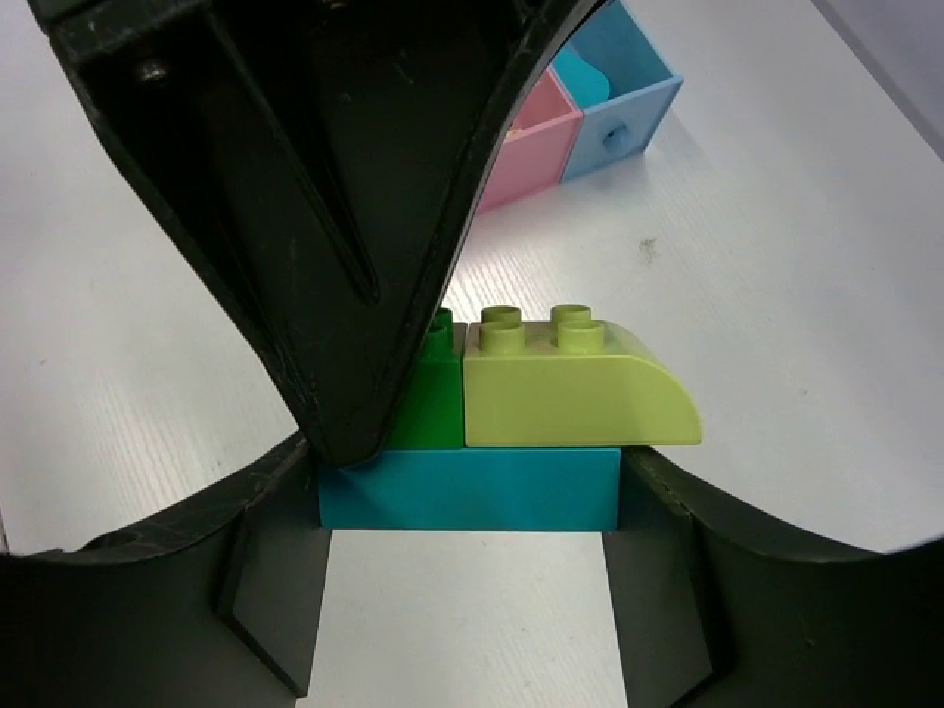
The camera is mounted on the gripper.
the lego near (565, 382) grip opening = 4.2 cm
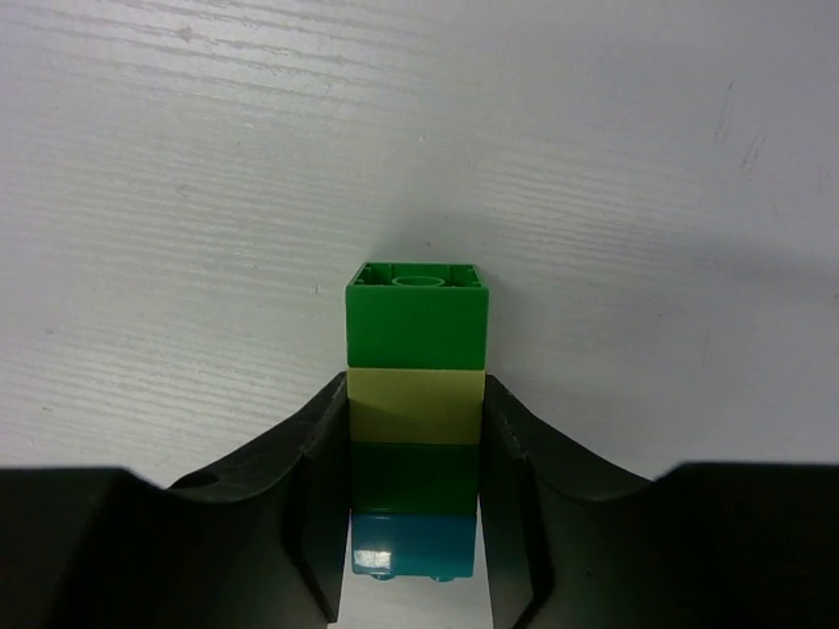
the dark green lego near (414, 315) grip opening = 3.1 cm
